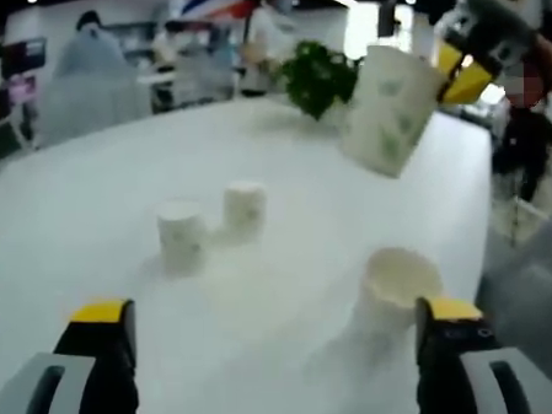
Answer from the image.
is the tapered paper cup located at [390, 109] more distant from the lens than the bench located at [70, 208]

no

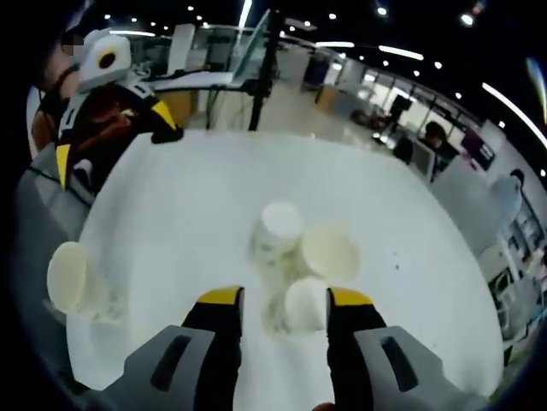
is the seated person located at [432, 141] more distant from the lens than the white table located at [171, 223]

yes

